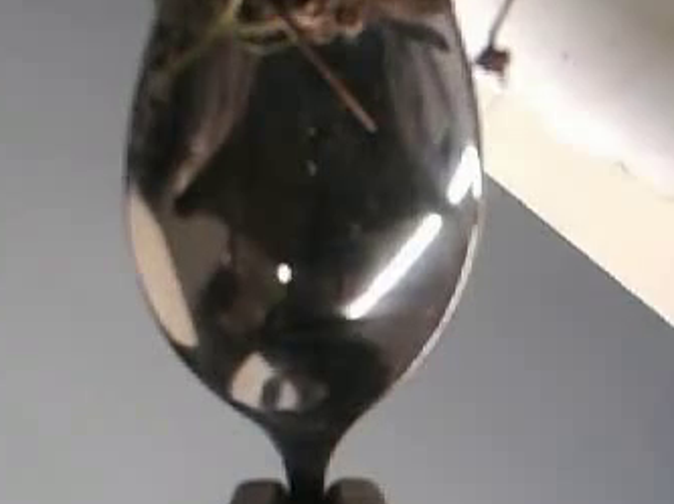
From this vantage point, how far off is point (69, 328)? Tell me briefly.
The depth is 623 millimetres.
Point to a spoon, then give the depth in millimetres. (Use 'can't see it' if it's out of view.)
(302, 239), 104 millimetres
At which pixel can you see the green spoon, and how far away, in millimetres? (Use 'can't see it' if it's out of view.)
can't see it
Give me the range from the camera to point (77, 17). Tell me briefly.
It's roughly 654 millimetres from the lens.
